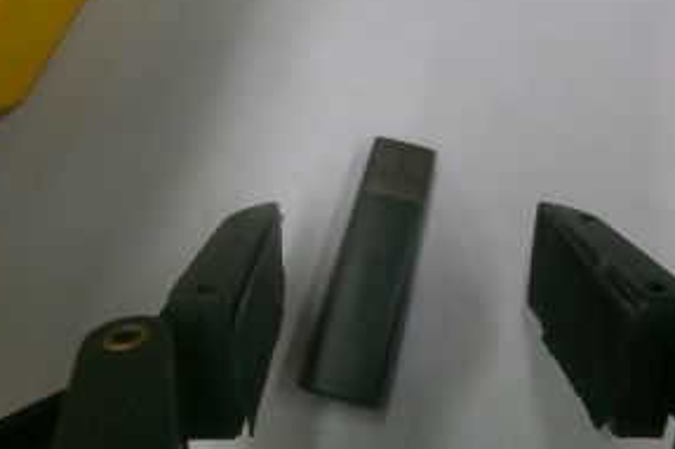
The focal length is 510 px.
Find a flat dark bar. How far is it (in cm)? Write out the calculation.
Pixel: (370, 271)
Opposite edges: (341, 398), (404, 145)
Apparent span = sqrt((404 - 341)^2 + (398 - 145)^2) = 261 px
Real span: about 6.0 cm
Depth = focal length * real span / apparent span = 510 * 6.0 / 261 = 11.7 cm
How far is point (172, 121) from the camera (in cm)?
13.4
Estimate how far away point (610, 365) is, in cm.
7.2
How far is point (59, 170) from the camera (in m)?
0.13
